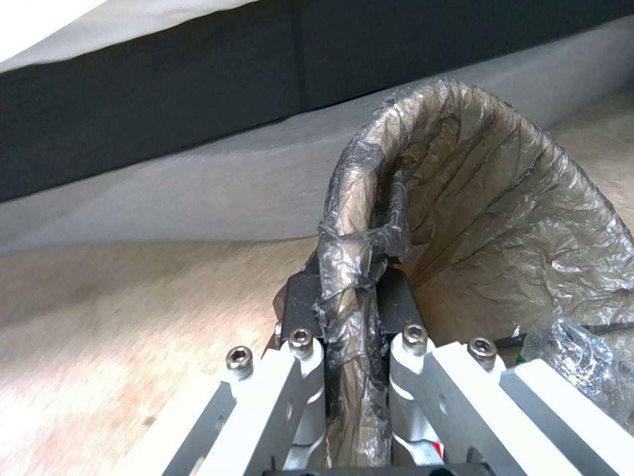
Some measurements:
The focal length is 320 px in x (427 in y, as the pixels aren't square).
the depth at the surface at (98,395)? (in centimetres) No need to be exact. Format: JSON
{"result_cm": 44}
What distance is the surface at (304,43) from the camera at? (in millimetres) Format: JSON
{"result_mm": 376}
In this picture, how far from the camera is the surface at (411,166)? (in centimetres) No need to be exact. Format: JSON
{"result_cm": 16}
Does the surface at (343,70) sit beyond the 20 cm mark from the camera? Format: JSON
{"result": true}
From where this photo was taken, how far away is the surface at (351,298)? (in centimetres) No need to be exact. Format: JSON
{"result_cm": 11}
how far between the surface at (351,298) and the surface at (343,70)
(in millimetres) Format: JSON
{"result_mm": 356}
